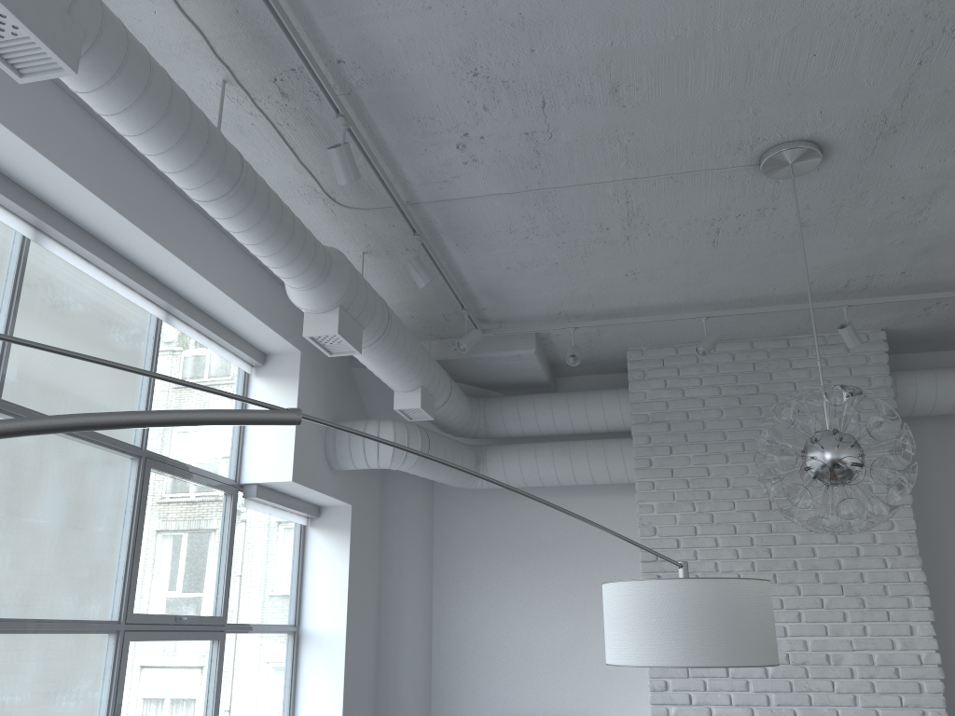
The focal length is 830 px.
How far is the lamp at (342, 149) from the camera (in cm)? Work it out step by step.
Edges: (337, 114), (354, 182)
Real size ≈ 25.5 cm
Size in the image = √((354 - 337)² + (182 - 114)²) = 70 px
Distance from the camera = focal length × real size / size in the image = 830 × 25.5 / 70 = 302.4 cm
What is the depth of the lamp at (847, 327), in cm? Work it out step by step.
Edges: (842, 307), (859, 345)
Real size ≈ 23.9 cm
Size in the image = √((859 - 842)² + (345 - 307)²) = 42 px
Distance from the camera = focal length × real size / size in the image = 830 × 23.9 / 42 = 472.3 cm
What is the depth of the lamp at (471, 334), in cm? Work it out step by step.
Edges: (467, 311), (460, 352)
Real size ≈ 24.4 cm
Size in the image = √((467 - 460)² + (352 - 311)²) = 42 px
Distance from the camera = focal length × real size / size in the image = 830 × 24.4 / 42 = 482.2 cm
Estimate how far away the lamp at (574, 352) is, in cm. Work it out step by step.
Edges: (571, 328), (579, 365)
Real size ≈ 23.3 cm
Size in the image = √((579 - 571)² + (365 - 328)²) = 38 px
Distance from the camera = focal length × real size / size in the image = 830 × 23.3 / 38 = 508.9 cm
